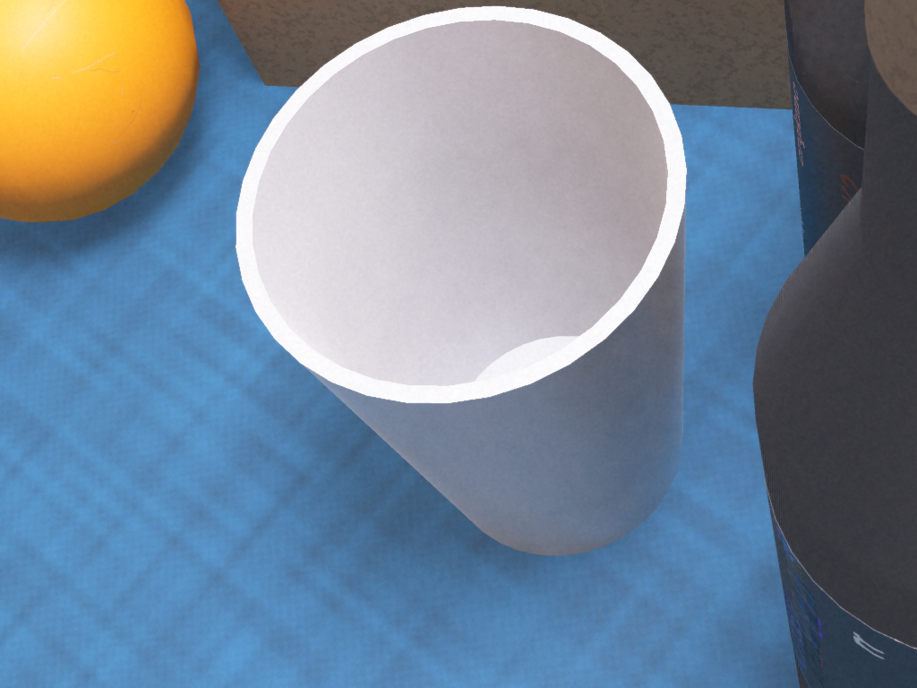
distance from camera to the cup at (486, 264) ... 35.3 centimetres
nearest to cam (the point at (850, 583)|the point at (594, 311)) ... The point at (850, 583)
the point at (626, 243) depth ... 33.1 centimetres
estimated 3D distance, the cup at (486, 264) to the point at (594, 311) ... 2.9 centimetres
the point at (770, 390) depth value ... 20.8 centimetres
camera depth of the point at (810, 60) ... 25.5 centimetres
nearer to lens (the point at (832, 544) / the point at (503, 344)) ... The point at (832, 544)
